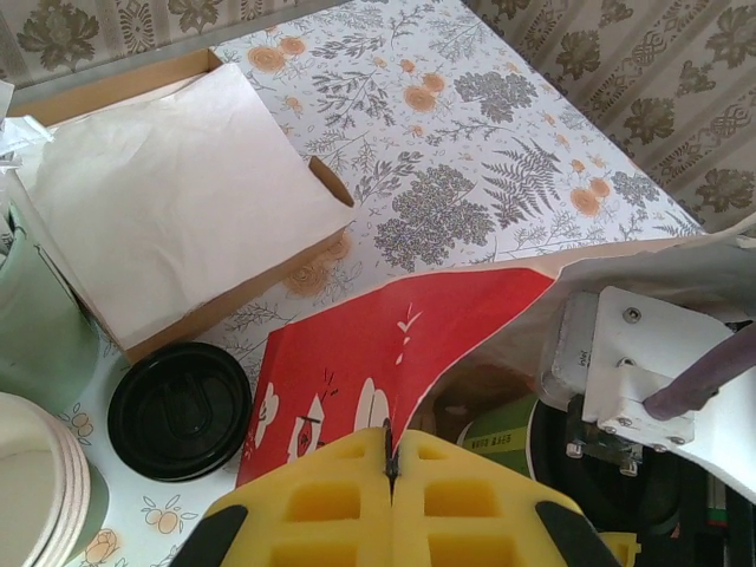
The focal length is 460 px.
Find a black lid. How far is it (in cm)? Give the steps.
Position in the image: (180, 412)
Opposite edges: (151, 355), (209, 471)
Apparent size = √((209 - 151)² + (471 - 355)²) = 130 px
Actual size ≈ 8.8 cm
Distance = focal length × actual size / apparent size = 460 × 8.8 / 130 = 31.1 cm
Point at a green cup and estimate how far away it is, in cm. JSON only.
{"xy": [49, 341], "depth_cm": 25.3}
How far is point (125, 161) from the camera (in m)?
0.359
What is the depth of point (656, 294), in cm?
17.6
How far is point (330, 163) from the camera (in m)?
0.473
